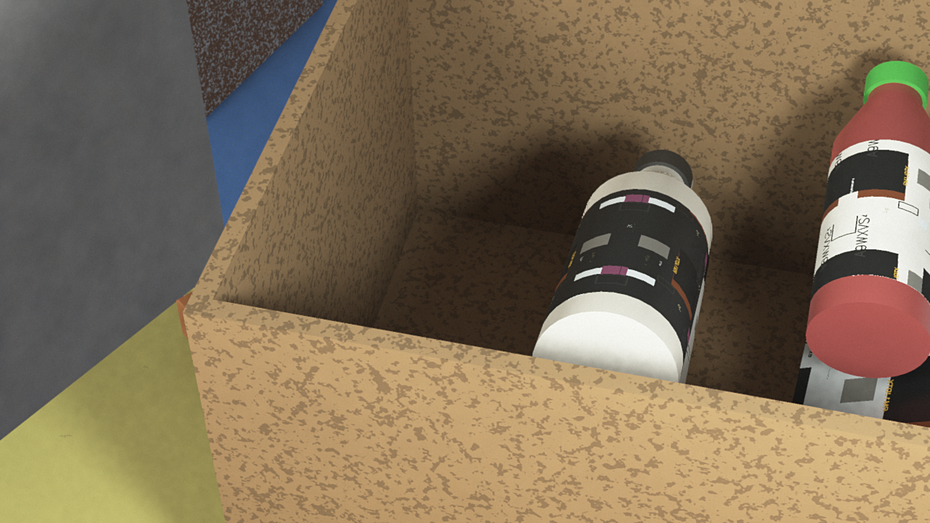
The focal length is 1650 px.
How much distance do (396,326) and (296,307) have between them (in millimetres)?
165

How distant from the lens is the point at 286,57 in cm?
258.5

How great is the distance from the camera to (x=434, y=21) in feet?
2.92

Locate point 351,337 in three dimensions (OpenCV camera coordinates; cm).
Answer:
(-4.4, 2.9, 63.8)

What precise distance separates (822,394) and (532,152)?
0.25 meters

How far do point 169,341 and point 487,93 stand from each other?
0.23 metres

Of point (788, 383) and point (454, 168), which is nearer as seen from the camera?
point (788, 383)

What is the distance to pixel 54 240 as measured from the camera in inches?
52.07

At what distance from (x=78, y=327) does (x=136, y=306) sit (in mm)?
79

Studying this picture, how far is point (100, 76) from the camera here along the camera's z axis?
4.262ft

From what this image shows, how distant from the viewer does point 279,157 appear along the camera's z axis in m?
0.71

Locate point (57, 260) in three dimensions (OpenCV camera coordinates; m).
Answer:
(-0.330, -0.001, 1.336)

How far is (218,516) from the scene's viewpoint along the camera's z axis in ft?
2.78

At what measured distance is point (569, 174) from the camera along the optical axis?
0.95m

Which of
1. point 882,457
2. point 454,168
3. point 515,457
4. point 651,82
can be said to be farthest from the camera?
point 454,168

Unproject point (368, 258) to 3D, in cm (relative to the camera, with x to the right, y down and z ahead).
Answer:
(-5.3, -0.2, 89.4)

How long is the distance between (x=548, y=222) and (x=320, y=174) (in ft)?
0.77

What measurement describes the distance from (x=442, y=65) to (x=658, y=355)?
292 mm

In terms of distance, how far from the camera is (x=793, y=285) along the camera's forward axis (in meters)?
0.95

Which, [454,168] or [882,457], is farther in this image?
[454,168]

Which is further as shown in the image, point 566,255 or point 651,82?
point 566,255

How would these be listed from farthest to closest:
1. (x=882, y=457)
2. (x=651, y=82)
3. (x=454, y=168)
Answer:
(x=454, y=168) > (x=651, y=82) > (x=882, y=457)

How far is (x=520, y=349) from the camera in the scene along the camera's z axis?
0.92 metres
